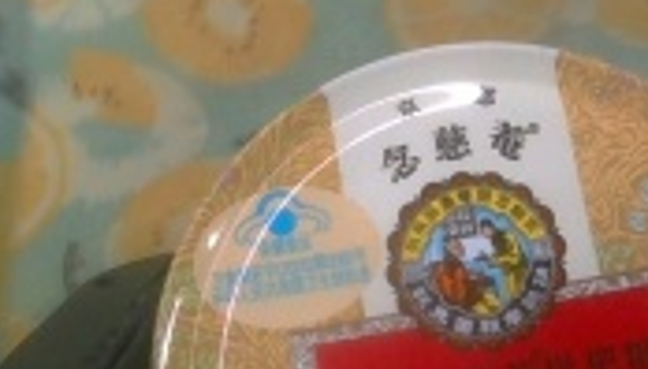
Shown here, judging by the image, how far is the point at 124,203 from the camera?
8.00 inches

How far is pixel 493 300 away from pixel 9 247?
0.502 feet

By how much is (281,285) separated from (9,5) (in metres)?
0.187

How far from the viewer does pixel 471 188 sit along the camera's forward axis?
7.6 cm

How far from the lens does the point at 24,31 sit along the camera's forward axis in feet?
0.754

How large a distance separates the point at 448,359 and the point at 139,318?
31 mm

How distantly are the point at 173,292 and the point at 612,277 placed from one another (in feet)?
0.137

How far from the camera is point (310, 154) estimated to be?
7.8 cm

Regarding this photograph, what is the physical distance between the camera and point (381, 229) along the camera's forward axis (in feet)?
0.251

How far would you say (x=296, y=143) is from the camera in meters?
0.079

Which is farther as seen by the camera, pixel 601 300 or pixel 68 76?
pixel 68 76

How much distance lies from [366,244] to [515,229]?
0.047 ft

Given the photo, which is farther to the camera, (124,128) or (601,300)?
(124,128)

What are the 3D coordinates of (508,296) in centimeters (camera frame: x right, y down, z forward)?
(1.7, 1.1, 7.4)

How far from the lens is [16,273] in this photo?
19.4cm

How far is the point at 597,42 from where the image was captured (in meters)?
0.226

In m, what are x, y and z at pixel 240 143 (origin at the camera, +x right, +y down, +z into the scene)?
(-0.021, -0.010, 0.212)

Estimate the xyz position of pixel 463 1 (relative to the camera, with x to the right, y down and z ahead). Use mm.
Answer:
(41, -53, 236)

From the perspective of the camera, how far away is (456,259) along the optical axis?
7.5 cm

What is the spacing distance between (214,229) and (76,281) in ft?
0.412

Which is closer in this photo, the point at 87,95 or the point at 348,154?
the point at 348,154
